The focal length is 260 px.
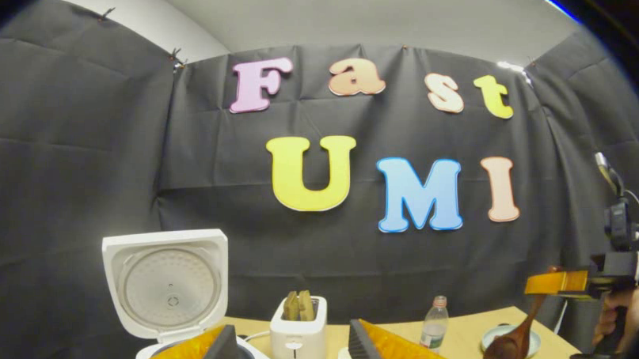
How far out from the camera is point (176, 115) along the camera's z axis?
1.10 metres

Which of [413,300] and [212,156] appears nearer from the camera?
[413,300]

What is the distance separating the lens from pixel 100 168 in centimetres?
72.1

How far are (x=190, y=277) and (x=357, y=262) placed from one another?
0.66 metres

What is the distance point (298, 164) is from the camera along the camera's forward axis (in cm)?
101.0

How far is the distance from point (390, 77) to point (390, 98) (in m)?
0.14

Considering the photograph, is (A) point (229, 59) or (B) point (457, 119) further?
(A) point (229, 59)

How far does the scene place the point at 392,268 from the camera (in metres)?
0.91

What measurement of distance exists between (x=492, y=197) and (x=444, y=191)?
25.8cm

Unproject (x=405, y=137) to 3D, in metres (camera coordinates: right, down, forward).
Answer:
(0.359, -0.207, 1.013)

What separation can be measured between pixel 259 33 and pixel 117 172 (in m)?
2.45

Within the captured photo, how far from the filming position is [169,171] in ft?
3.38

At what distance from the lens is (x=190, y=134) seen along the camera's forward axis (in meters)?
1.07

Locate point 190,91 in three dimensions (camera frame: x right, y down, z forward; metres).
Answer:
(-0.649, -0.559, 1.134)

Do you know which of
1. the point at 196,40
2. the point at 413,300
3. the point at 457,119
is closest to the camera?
the point at 413,300

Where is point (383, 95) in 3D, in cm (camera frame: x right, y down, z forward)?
(29.4, -44.0, 106.7)

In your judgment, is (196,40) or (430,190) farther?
(196,40)

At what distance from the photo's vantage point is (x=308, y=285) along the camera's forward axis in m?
0.91

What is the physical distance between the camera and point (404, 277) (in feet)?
2.96

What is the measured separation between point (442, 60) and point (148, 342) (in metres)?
2.13

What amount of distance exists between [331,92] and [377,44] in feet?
1.50

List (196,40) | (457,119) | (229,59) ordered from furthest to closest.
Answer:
1. (196,40)
2. (229,59)
3. (457,119)

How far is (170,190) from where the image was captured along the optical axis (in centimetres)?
100.8
